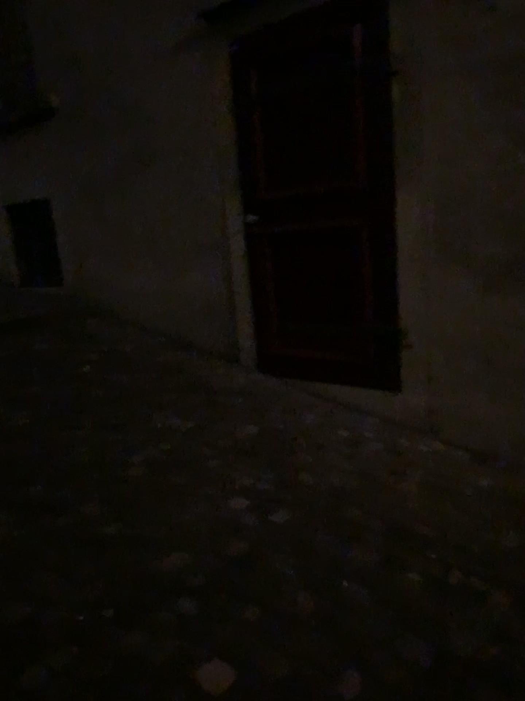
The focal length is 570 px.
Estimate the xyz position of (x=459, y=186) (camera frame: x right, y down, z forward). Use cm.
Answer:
(91, -71, 261)

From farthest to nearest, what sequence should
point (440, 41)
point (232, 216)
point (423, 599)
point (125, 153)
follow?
point (125, 153) > point (232, 216) > point (440, 41) > point (423, 599)

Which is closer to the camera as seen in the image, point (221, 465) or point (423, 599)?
point (423, 599)

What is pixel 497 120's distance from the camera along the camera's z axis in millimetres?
2443

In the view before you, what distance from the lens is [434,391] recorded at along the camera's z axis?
2893 millimetres

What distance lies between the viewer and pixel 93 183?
14.4 feet

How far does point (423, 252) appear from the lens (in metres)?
2.79

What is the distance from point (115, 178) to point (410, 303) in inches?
97.2

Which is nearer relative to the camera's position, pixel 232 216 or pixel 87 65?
pixel 232 216

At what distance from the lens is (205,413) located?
10.1ft

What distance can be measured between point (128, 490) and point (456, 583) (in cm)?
128

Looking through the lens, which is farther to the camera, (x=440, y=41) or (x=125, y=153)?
(x=125, y=153)

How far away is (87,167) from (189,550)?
334 cm

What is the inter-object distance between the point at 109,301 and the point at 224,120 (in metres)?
1.82

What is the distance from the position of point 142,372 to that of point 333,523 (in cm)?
174

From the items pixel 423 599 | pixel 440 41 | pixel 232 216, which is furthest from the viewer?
pixel 232 216

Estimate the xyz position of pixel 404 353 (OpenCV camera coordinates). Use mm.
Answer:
(745, 54, 2961)

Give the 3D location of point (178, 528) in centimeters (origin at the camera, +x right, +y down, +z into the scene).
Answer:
(-31, 68, 209)

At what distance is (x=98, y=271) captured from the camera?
4582mm

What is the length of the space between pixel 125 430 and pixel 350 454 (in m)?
1.11

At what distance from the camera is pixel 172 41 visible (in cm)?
355

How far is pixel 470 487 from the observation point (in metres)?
2.52

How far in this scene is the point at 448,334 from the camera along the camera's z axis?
2789 millimetres
